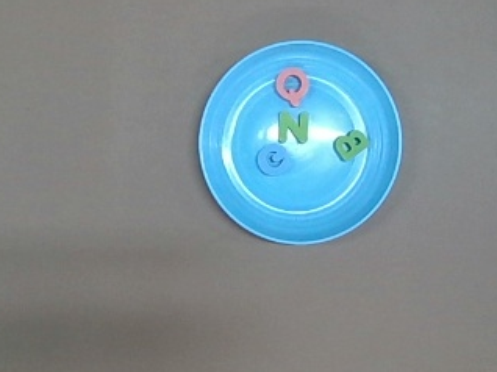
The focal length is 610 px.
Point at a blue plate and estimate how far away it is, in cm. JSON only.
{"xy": [300, 139], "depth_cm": 60.5}
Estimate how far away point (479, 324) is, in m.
0.62
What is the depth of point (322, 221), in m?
0.60
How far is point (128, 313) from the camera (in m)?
0.63
